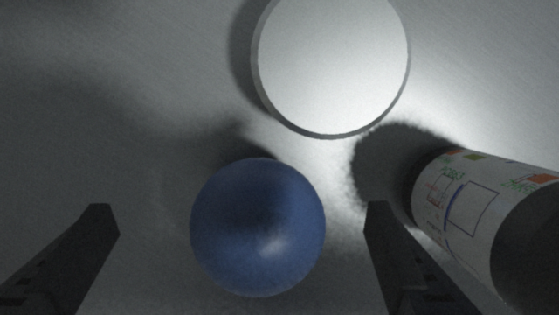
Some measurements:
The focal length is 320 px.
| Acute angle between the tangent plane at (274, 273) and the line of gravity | 69 degrees |
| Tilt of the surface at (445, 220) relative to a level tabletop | 90 degrees |
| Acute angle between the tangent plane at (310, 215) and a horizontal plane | 52 degrees |
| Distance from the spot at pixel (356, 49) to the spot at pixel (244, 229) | 10.5 centimetres |
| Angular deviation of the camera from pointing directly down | 11 degrees |
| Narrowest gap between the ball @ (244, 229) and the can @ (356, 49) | 1.7 centimetres |
